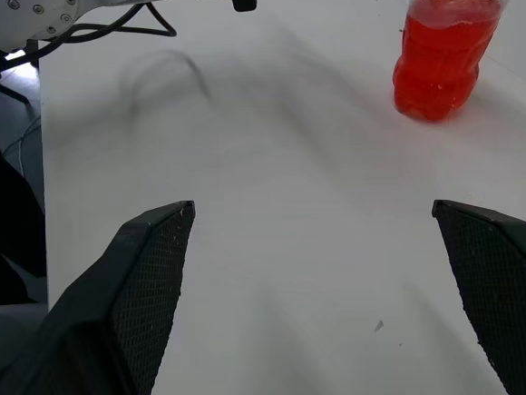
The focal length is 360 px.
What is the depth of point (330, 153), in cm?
25.8
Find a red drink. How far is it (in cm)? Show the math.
Position in the image: (443, 60)
Edge pixels: (405, 24), (489, 44)
Apparent size = √((489 - 405)² + (44 - 24)²) = 86 px
Actual size ≈ 5.4 cm
Distance = focal length · actual size / apparent size = 360 · 5.4 / 86 = 22.6 cm
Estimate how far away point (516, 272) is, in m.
0.070
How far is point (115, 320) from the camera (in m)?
0.058
